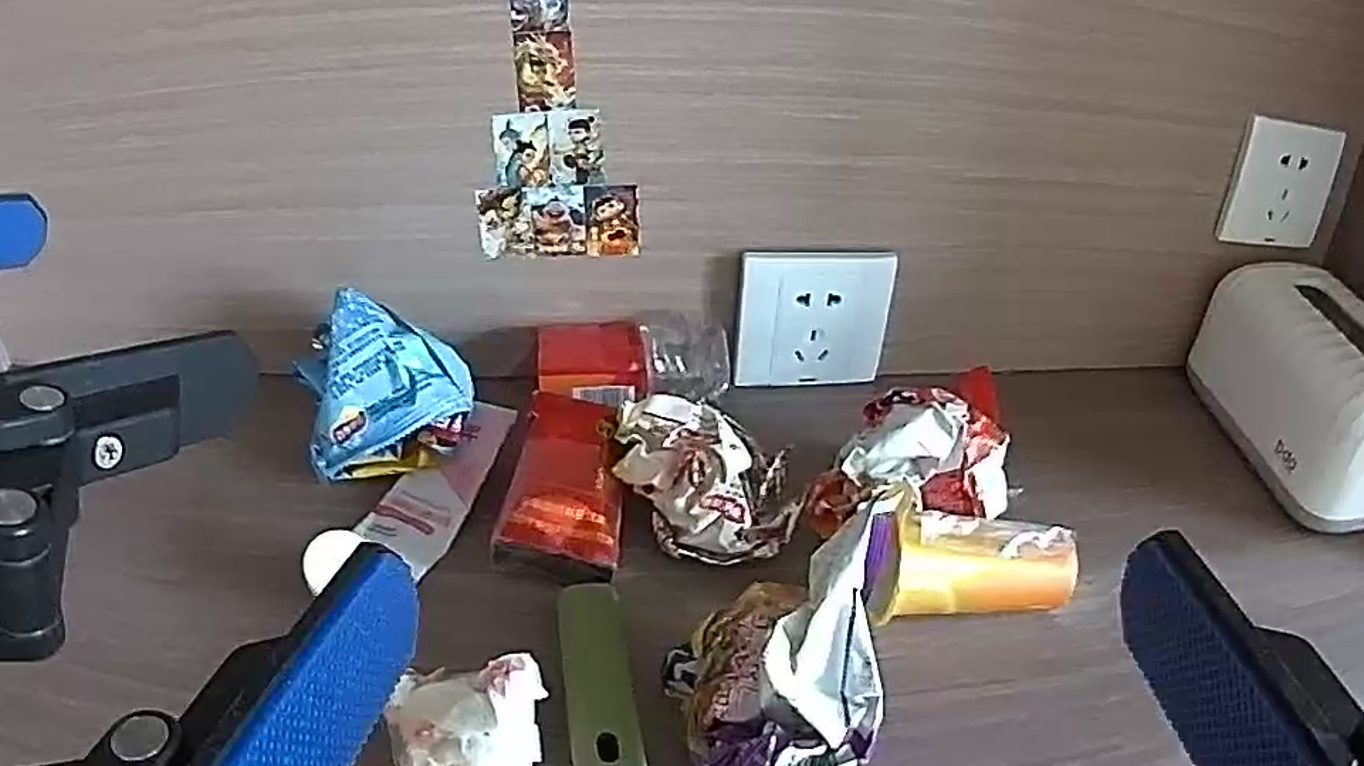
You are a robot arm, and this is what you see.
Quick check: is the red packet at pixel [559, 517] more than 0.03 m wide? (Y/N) Y.
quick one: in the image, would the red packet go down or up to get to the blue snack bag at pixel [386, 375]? up
